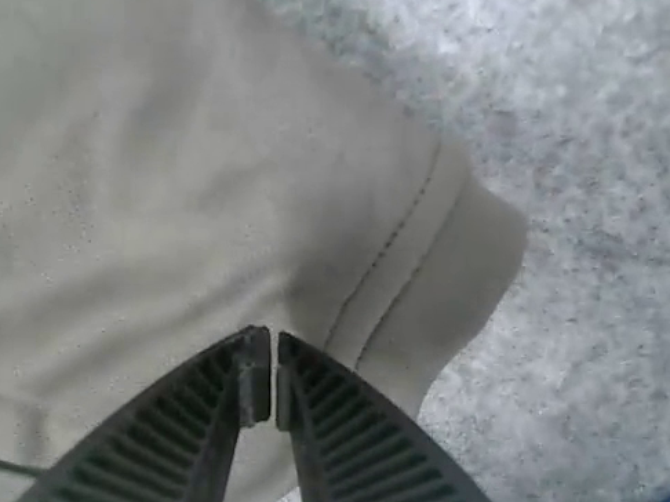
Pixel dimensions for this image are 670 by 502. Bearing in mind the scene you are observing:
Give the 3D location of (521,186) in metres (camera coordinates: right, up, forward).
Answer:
(0.044, 0.015, 0.147)

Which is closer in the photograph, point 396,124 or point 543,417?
point 396,124

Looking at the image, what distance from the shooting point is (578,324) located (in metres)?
0.162

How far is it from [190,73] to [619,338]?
0.407 ft

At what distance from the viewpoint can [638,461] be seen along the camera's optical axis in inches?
7.07

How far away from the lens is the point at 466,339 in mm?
158

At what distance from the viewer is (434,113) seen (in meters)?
0.139

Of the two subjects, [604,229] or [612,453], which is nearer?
[604,229]

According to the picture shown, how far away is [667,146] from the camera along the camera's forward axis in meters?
0.145

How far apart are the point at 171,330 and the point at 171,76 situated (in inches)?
2.33

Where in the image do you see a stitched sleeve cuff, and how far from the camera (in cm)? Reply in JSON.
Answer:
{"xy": [439, 272], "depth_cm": 14.4}

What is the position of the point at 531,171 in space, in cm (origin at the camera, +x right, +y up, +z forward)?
(4.5, 1.8, 14.5)

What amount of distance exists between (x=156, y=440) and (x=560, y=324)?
0.354ft

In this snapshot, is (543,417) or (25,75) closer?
(25,75)

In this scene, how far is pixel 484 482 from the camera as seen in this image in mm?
181

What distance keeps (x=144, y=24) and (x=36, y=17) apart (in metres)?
0.021

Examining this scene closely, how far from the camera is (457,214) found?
0.140 meters

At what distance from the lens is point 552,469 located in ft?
0.589
